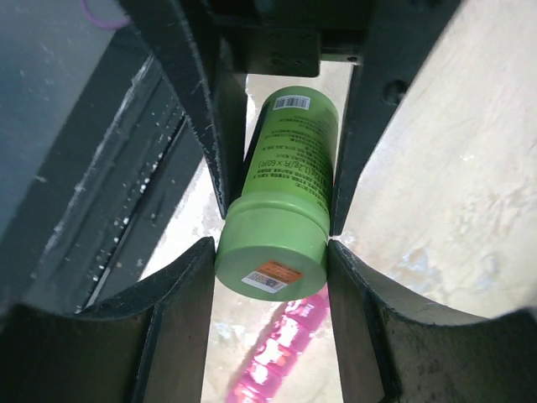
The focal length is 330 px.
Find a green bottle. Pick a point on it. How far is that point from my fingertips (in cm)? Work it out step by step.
Where the fingertips would meet: at (272, 246), depth ≈ 14.9 cm
Green bottle: at (271, 256), depth ≈ 13.1 cm
Ahead = object depth − fingertip depth = 13.1 − 14.9 = -1.8 cm
Right of the fingertips ≈ 0.0 cm
Down from the fingertips ≈ 0.2 cm
Straight-line distance = √(ahead² + right² + down²) = √((-1.8)² + 0.0² + 0.2²) = 1.8 cm
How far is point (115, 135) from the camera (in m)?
0.361
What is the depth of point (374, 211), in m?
0.368
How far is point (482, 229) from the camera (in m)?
0.368
